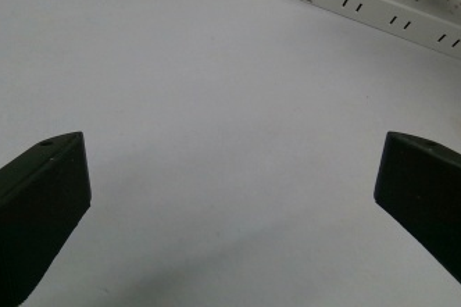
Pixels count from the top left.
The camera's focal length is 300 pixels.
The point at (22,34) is 0.000 m above the tabletop.
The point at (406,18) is 0.015 m above the tabletop.
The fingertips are 0.047 m off the tabletop.
